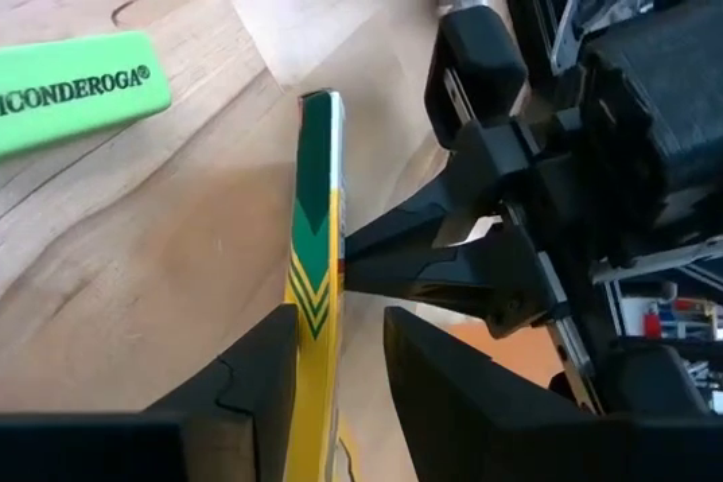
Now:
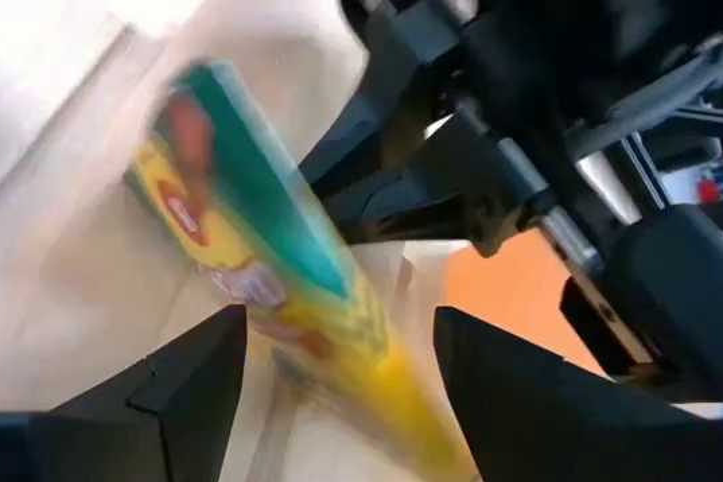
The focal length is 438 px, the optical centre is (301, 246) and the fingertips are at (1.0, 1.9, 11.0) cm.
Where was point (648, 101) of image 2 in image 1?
[660, 260]
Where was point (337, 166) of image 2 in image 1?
[406, 232]
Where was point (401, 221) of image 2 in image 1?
[440, 289]
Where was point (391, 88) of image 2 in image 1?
[469, 185]
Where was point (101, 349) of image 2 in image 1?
[189, 328]
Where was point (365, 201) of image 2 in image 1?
[422, 267]
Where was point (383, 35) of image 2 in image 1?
[470, 142]
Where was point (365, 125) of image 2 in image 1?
[437, 207]
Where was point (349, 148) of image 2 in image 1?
[419, 221]
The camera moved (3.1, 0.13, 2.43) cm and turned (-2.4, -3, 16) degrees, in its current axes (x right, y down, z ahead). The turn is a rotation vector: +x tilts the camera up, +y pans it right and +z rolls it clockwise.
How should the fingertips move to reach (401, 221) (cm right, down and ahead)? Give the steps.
Match in image 1: (440, 289)
Lens distortion: small
With the camera's turn undone = (440, 289) rotated by (2.4, 3, -16) degrees = (469, 228)
Parallax in x = 469 - 401 = 68 px
Pixels from centre = 469 - 301 = 168 px
Depth = (focal length × move right - pixels from centre × move ahead) / parallax = (438 × 3.1 - 168 × 2.43) / 68 = (1357.8 - 408.24) / 68 = 949.56 / 68 = 14.0 cm
Right of the camera = (x - centre x) × depth / focal length = (401 - 301) × 14.0 / 438 = 3.2 cm
Down from the camera = (y - centre y) × depth / focal length = (221 - 246) × 14.0 / 438 = -0.8 cm
Offset = (right, down, depth) - fingertips = (3.2, -0.8, 14.0) - (1.0, 1.9, 11.0) = (2.2, -2.7, 3.0) cm
Between the fingers? no
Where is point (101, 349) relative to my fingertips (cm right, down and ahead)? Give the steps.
Match in image 1: (189, 328)
Lens distortion: small
With the camera's turn undone = (189, 328) rotated by (2.4, 3, -16) degrees = (237, 333)
Parallax in x = 237 - 101 = 136 px
Pixels from centre = 237 - 301 = -64 px
Depth = (focal length × move right - pixels from centre × move ahead) / parallax = (438 × 3.1 - (-64) × 2.43) / 136 = (1357.8 - (-155.52)) / 136 = 1513.32 / 136 = 11.1 cm
Right of the camera = (x - centre x) × depth / focal length = (101 - 301) × 11.1 / 438 = -5.1 cm
Down from the camera = (y - centre y) × depth / focal length = (349 - 246) × 11.1 / 438 = 2.6 cm
Offset = (right, down, depth) - fingertips = (-5.1, 2.6, 11.1) - (1.0, 1.9, 11.0) = (-6.1, 0.7, 0.1) cm
Between the fingers? no
